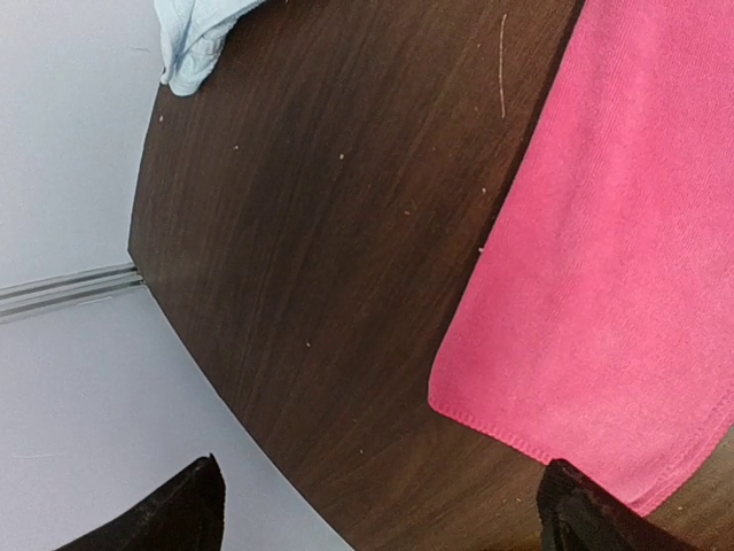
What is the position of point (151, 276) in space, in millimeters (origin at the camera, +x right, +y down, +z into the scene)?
(-272, -13, 413)

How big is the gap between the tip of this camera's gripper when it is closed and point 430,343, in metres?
0.12

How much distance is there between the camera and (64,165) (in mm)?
321

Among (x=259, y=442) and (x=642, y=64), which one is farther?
(x=259, y=442)

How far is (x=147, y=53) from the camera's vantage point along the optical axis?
31.1 cm

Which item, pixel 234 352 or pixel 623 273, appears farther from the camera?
pixel 234 352

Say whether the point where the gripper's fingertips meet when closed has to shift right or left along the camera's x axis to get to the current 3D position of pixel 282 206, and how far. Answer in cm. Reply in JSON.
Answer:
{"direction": "left", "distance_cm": 6.6}

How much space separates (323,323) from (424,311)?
7.8 centimetres

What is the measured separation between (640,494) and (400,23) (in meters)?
0.28

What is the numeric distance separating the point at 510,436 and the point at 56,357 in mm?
480

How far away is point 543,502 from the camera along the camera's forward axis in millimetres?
89

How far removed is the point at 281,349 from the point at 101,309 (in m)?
0.34

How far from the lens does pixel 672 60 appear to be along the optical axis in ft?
0.36

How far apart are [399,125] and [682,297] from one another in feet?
0.54

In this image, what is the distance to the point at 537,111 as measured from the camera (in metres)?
0.15

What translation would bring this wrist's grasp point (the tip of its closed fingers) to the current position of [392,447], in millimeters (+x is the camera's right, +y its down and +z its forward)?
(10, 53, 149)

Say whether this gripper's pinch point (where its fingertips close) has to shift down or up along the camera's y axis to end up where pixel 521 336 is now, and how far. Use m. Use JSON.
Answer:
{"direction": "up", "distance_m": 0.029}

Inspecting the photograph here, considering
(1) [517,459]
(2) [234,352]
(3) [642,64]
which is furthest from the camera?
(2) [234,352]

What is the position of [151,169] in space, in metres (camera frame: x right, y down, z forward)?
(-0.256, -0.134, 0.375)

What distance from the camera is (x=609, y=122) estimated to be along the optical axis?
0.434 ft

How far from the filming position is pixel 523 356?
6.83 inches

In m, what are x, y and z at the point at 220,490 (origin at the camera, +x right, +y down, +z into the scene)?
(-0.044, 0.058, 0.093)

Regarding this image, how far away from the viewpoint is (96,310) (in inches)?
16.81

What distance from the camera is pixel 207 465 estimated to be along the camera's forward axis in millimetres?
87

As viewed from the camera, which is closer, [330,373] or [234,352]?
[330,373]

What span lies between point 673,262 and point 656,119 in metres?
0.06

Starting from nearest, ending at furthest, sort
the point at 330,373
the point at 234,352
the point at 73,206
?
the point at 330,373 < the point at 234,352 < the point at 73,206
